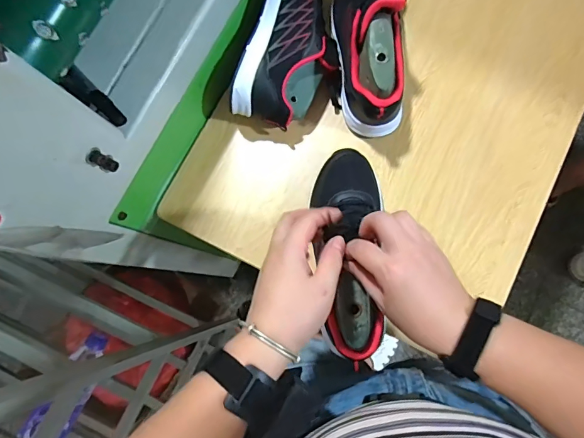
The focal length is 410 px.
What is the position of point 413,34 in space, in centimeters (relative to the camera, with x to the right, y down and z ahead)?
(18.0, -27.1, 58.2)

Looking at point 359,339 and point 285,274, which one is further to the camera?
point 359,339

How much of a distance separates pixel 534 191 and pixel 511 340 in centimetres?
28.8

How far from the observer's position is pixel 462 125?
552 millimetres

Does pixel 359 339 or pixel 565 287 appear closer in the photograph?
pixel 359 339

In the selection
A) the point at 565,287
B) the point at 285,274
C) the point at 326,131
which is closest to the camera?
the point at 285,274

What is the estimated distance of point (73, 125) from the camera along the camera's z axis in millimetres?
384

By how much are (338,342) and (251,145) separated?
0.967 ft

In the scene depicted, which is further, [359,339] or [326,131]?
[326,131]

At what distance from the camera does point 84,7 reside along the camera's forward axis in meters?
0.38

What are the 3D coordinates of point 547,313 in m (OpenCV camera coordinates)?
(0.830, 0.306, 1.249)

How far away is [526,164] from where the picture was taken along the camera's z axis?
0.54 meters

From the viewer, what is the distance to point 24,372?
0.44 metres

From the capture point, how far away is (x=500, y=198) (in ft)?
1.74

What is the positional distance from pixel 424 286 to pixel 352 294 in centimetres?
9.3

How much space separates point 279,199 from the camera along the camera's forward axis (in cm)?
56.1

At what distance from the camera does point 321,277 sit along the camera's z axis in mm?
356

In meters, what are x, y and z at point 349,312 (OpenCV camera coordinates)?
(0.061, 0.098, 0.423)

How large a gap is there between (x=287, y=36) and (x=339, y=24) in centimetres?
8.8

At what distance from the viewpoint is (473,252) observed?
521 mm

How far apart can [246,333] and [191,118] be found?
33.6 cm

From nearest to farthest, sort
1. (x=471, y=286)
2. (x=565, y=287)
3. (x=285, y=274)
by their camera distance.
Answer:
(x=285, y=274)
(x=471, y=286)
(x=565, y=287)

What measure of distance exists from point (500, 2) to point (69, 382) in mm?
734
